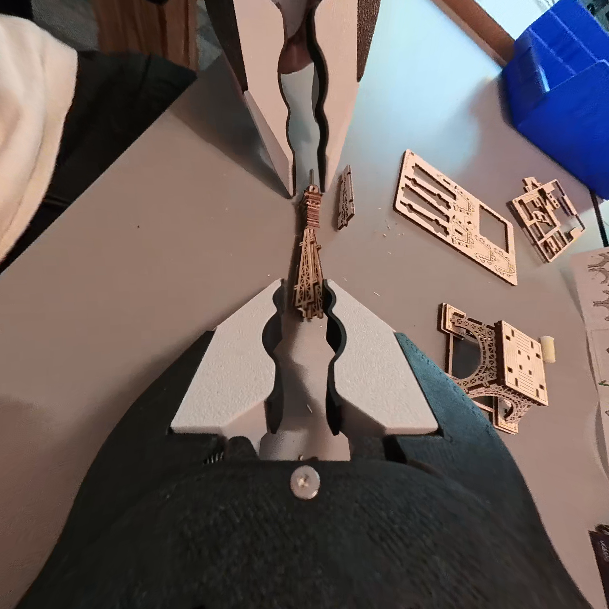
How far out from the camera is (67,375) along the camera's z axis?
0.112m

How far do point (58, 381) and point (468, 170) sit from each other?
0.418m

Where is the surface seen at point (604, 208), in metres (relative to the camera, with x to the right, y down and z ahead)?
(0.554, -0.177, 0.472)

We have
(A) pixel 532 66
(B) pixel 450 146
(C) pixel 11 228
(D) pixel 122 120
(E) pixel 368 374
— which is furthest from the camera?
(A) pixel 532 66

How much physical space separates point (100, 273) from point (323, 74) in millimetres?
170

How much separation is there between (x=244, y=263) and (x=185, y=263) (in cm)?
3.4

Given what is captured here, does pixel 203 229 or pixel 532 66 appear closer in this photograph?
pixel 203 229

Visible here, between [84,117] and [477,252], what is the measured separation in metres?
0.361

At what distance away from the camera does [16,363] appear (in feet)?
0.350

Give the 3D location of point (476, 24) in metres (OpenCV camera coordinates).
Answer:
(0.324, -0.525, 0.480)

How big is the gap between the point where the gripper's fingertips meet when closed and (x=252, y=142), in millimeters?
121

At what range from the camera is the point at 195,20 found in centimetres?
69.0

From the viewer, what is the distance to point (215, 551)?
0.041m

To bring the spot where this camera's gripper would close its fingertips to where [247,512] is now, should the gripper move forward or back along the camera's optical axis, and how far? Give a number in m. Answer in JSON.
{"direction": "back", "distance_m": 0.107}

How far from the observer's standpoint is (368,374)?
0.253 feet

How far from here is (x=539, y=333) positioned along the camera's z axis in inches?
10.52

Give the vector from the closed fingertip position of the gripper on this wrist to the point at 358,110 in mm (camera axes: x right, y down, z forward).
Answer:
(55, -183, 108)

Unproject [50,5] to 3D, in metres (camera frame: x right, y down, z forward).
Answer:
(-0.940, -1.108, 0.947)

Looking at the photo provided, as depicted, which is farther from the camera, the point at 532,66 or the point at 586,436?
the point at 532,66

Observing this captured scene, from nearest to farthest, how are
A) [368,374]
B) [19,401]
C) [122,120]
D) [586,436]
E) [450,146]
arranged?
[368,374] → [19,401] → [122,120] → [586,436] → [450,146]

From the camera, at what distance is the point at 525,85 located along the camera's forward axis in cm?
40.9

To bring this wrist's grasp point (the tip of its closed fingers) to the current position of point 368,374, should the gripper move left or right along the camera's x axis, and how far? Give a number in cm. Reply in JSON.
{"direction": "right", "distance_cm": 1.9}

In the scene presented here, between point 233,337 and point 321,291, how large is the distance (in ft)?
0.250

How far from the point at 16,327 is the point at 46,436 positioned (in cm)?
4.8

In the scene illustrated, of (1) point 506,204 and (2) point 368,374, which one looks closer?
(2) point 368,374

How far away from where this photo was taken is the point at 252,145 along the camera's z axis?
19.2 cm

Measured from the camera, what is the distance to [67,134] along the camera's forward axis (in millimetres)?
185
